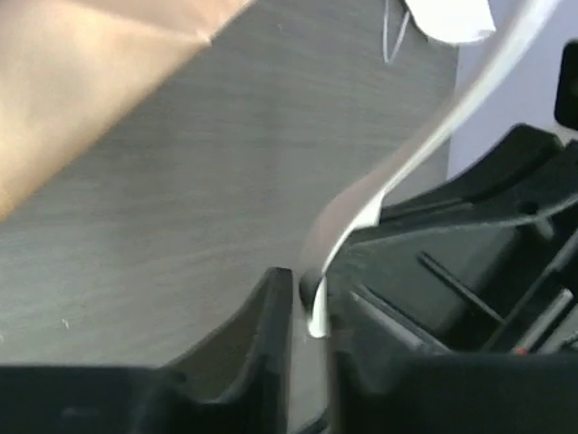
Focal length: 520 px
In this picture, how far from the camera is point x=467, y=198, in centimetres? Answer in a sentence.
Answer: The z-distance from the camera to point x=467, y=198 is 19.6 cm.
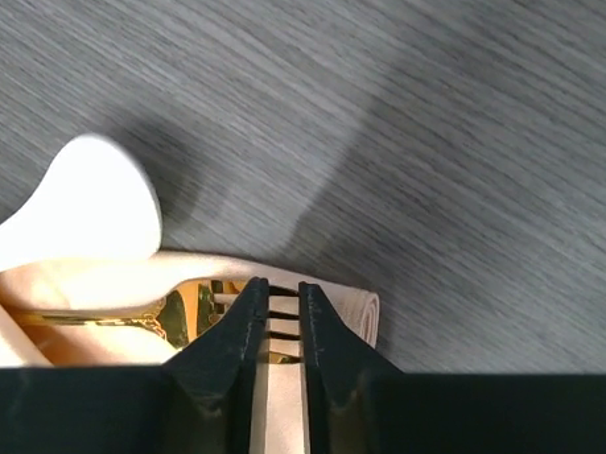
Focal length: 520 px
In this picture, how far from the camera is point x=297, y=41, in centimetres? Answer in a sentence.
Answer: The z-distance from the camera to point x=297, y=41 is 14.5 cm.
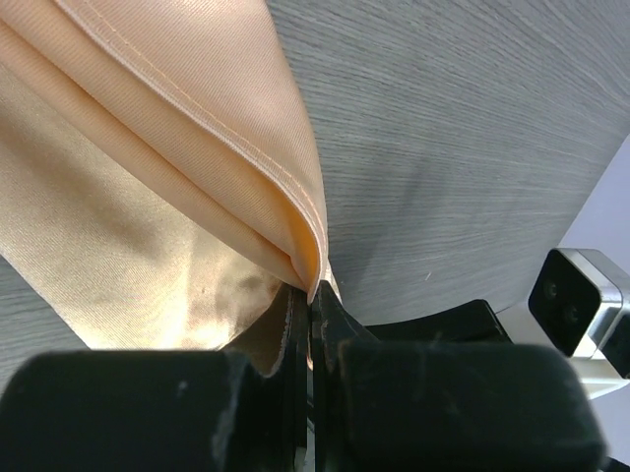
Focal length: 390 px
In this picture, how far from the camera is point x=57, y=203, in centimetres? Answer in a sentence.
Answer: The z-distance from the camera to point x=57, y=203 is 11.2 cm.
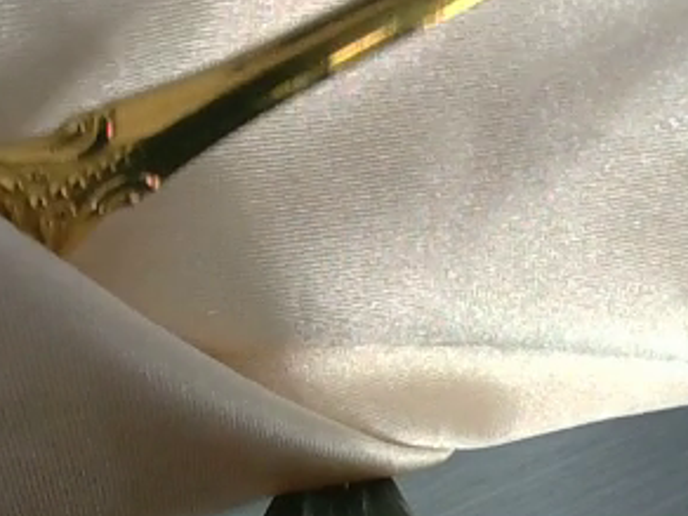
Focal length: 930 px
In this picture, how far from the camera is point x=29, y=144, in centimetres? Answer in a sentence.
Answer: The z-distance from the camera to point x=29, y=144 is 10.4 cm.
